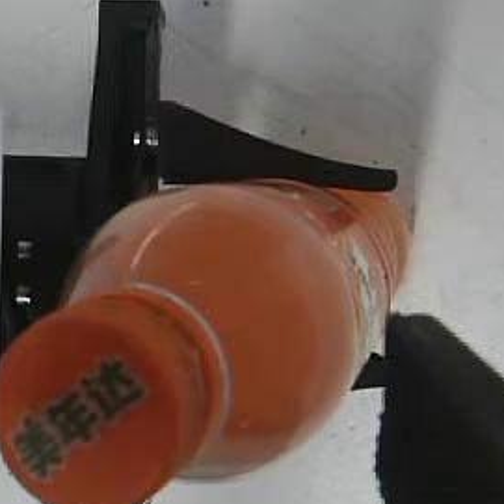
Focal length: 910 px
What's the actual width across the cap at pixel x=108, y=387? Use mm. -> roughly 32 mm
What's nearer the camera in this picture, the cap at pixel x=108, y=387 or the bottle at pixel x=220, y=318? -> the cap
How far apart are the bottle at pixel x=220, y=318 and the cap at pixel x=108, y=387 in real space, point to point? Use mm. -> roughly 31 mm
